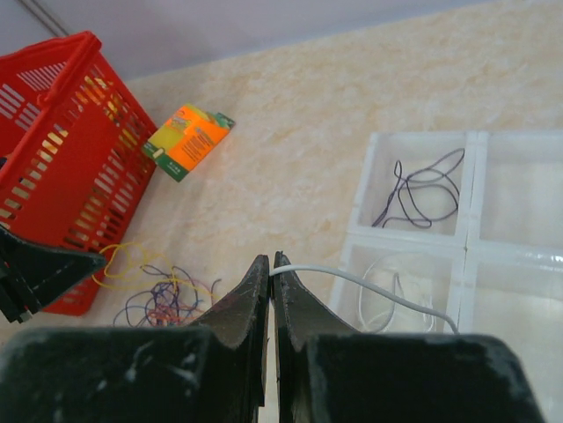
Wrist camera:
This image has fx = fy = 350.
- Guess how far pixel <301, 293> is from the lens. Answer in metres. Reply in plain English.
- Relative to the camera, pixel <301, 293> sits at a depth of 0.099m.
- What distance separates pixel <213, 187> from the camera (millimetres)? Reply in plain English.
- Seen from the camera, pixel <213, 187> lies at a depth of 614mm.
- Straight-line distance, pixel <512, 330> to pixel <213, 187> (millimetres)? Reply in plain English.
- The 3D distance between pixel <512, 330> and pixel <213, 187> comes to 475mm.
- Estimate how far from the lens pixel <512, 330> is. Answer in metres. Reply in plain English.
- From where the picture was taken, pixel <512, 330> is about 0.346m away.
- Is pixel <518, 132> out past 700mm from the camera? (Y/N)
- N
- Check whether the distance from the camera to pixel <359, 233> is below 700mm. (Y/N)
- Y
